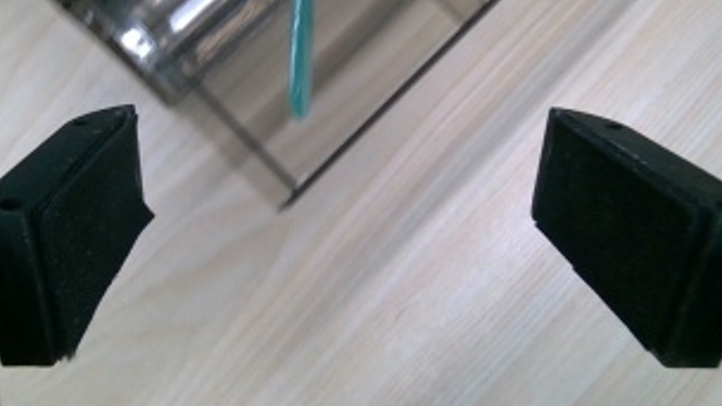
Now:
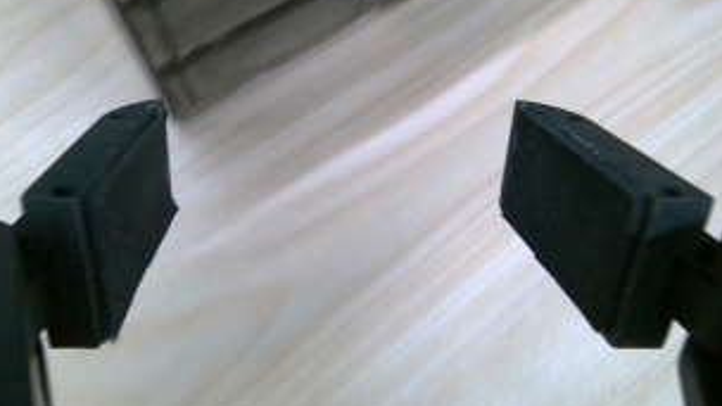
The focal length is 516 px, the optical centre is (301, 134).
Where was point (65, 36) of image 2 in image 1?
[54, 49]
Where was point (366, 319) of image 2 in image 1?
[355, 235]
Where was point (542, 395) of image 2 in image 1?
[499, 266]
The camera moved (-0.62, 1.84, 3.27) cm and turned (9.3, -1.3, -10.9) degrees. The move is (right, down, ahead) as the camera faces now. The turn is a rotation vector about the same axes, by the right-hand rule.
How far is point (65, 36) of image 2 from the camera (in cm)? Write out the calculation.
Same point in image 1: (54, 49)
Lens distortion: small
With the camera's turn undone = (54, 49) rotated by (-9.3, 1.3, 10.9) degrees = (85, 91)
Shift in y = 91 - 36 = 55 px
Pixels from centre = 91 - 134 = -43 px
Depth = (focal length · move down - pixels from centre · move ahead) / shift = (516 · 1.84 - (-43) · 3.27) / 55 = (949.44 - (-140.61)) / 55 = 1090.05 / 55 = 19.8 cm
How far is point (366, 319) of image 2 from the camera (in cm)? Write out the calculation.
Same point in image 1: (355, 235)
Lens distortion: small
With the camera's turn undone = (355, 235) rotated by (-9.3, 1.3, 10.9) degrees = (340, 336)
Shift in x = 340 - 366 = -26 px
Pixels from centre = 340 - 301 = 39 px
Depth = (focal length · move right - pixels from centre · move ahead) / shift = (516 · (-0.62) - 39 · 3.27) / (-26) = (-319.92 - 127.53) / (-26) = -447.45 / (-26) = 17.2 cm
